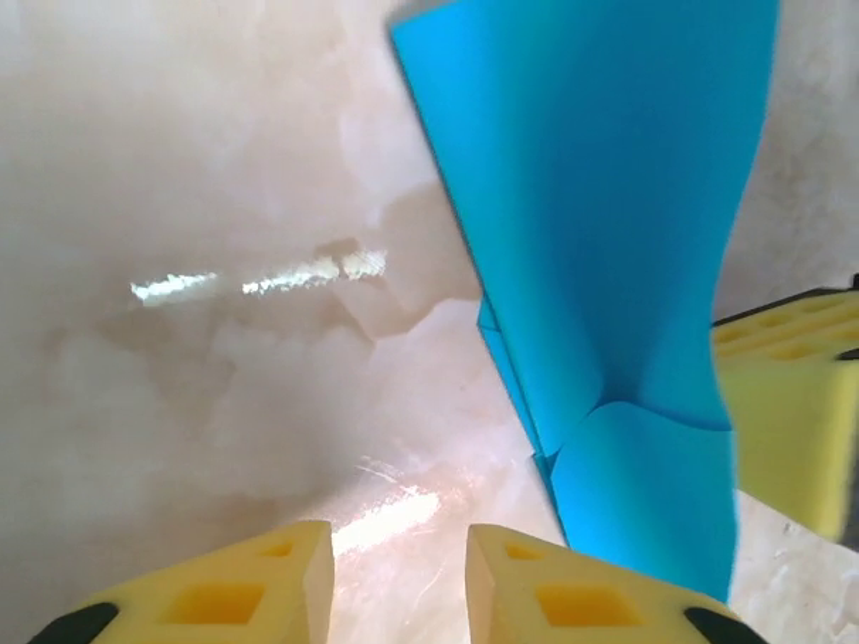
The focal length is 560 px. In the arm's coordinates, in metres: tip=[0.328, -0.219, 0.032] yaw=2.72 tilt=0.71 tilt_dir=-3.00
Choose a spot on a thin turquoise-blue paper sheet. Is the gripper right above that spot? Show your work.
Thin turquoise-blue paper sheet: pixel (567, 152)
Spot straight below the gripper: (350, 516)
Offset right in the picture ≈ 0.046 m
Offset up in the picture ≈ 0.072 m
Picture right, in the arm's axes = (cos(yaw), sin(yaw)) = (cos(2.72), sin(2.72)) = (-0.912, 0.409)
Picture up, in the arm's axes = (-sin(yaw), cos(yaw)) = (-0.409, -0.912)
Move = offset right * picture right + offset up * picture up = 0.046 * (-0.912, 0.409) + 0.072 * (-0.409, -0.912) = (-0.071, -0.047) m
Goal = tip + move = (0.328, -0.219) + (-0.071, -0.047) = (0.257, -0.266) m
Length of the move = sqrt((-0.071)^2 + (-0.047)^2) = 0.085 m
Lined up (within 0.02 m)? 0.085 >= 0.02, so no
